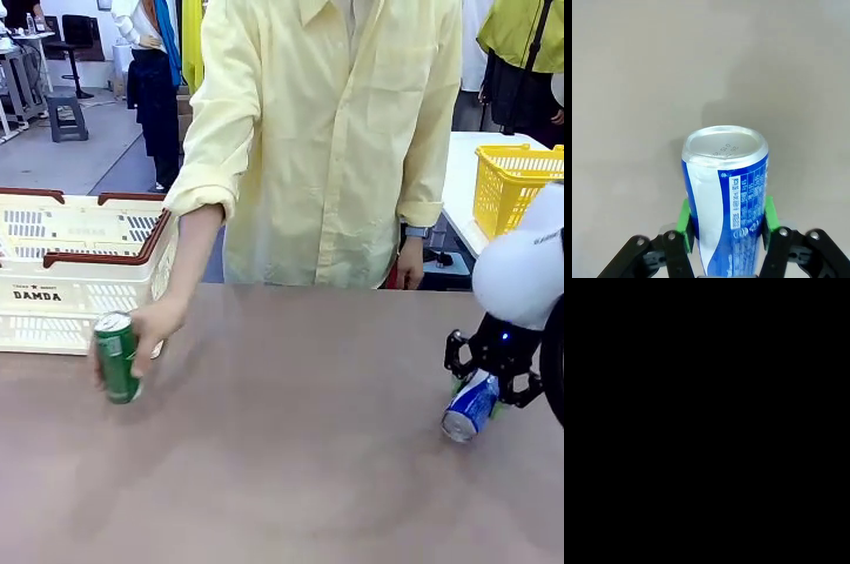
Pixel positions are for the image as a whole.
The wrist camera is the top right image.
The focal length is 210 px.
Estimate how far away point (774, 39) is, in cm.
10.8
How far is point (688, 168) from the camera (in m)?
0.098
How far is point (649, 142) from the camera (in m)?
0.147
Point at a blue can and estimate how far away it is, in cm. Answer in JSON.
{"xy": [725, 197], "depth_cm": 9.6}
